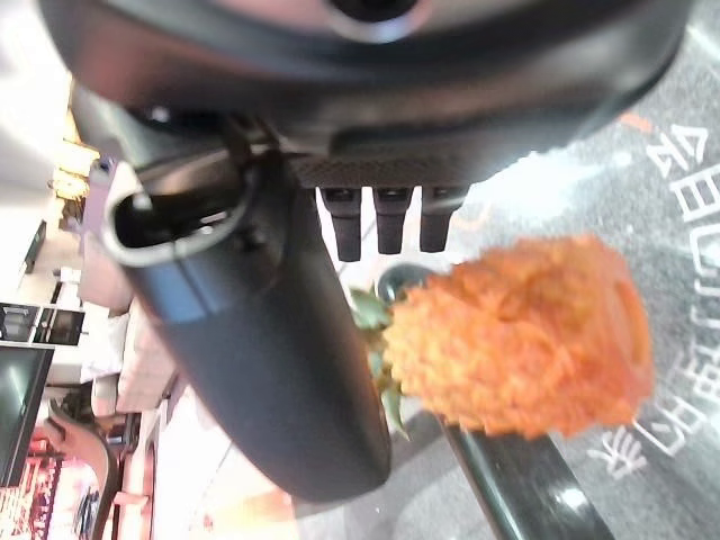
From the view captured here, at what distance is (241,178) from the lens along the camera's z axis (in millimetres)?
51

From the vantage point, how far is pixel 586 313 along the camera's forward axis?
11.3cm

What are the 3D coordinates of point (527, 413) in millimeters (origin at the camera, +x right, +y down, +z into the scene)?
(57, 45, 114)

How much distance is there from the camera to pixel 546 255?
120 mm

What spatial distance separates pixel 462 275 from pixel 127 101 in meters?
0.11

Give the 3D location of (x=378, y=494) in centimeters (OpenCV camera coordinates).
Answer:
(1.6, 17.0, 27.1)

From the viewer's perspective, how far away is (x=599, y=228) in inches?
6.42

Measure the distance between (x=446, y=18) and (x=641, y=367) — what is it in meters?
0.13

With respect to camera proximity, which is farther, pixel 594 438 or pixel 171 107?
pixel 594 438

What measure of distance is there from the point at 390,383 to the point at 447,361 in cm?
5.6

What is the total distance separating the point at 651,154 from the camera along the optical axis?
0.487 feet

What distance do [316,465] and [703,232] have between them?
16.6 centimetres

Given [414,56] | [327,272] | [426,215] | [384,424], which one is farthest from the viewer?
[426,215]

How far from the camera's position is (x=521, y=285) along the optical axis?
0.391ft

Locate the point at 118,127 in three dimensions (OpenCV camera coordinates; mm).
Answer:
(-34, -21, 48)

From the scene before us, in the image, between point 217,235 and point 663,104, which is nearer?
point 217,235

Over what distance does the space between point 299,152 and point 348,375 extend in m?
0.04

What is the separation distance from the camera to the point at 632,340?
4.52 inches

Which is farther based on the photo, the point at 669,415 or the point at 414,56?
the point at 669,415

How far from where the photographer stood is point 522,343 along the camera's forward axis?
114 mm

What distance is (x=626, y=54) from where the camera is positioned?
0.135ft

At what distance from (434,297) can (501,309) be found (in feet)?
0.08

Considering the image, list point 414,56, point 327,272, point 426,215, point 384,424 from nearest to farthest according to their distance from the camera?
point 414,56 < point 327,272 < point 384,424 < point 426,215
